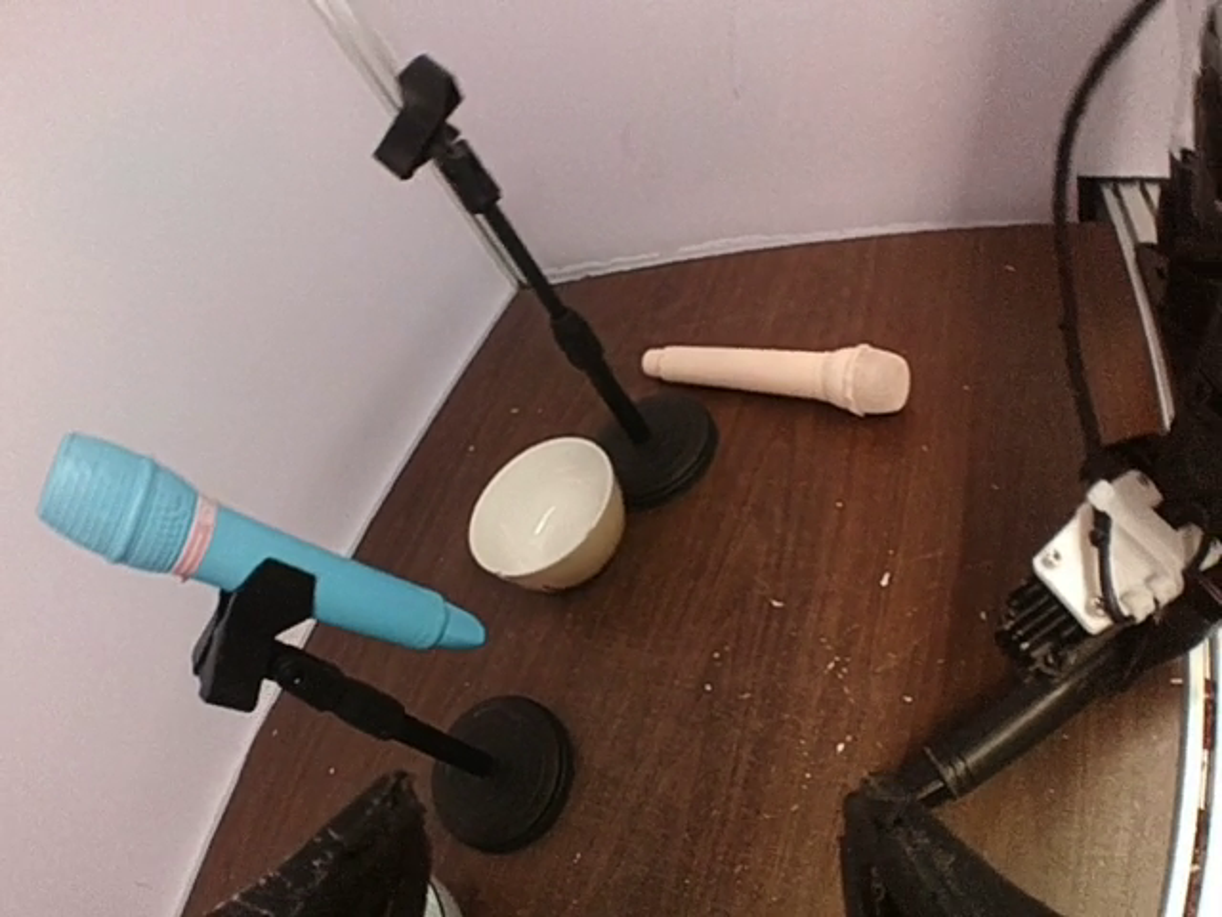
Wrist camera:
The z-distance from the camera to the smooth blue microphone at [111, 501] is 0.179 metres.
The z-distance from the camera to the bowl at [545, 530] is 0.490 metres.
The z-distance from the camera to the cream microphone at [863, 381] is 0.412 metres.
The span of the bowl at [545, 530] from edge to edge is 0.112 metres.
